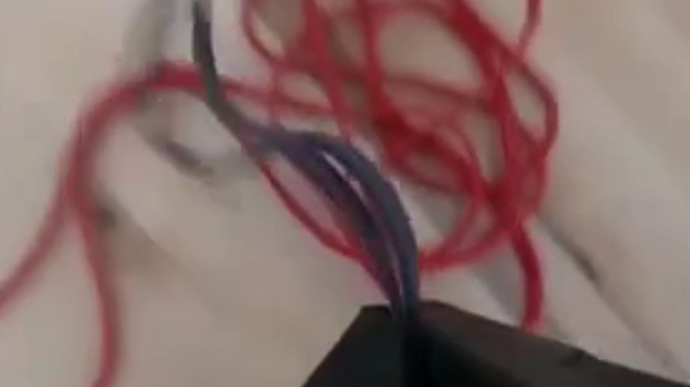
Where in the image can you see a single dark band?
[316,167]

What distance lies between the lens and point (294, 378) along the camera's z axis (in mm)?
155

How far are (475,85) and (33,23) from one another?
0.306ft

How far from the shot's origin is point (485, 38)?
16.6 centimetres

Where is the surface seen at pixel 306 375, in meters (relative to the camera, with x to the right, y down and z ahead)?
(-0.008, 0.035, 0.155)

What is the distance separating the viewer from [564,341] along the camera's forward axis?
156 mm

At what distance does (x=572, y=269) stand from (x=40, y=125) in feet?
0.36

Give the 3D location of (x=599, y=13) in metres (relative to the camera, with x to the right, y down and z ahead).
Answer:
(0.052, -0.037, 0.167)

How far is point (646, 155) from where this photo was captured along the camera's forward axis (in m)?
0.16

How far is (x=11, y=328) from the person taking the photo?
0.515 ft

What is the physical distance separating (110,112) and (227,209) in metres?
0.03

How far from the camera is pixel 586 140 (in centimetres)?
16.3

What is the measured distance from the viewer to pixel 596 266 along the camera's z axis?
15.9 cm

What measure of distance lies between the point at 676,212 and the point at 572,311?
2.9 cm

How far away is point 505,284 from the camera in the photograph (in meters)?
0.16
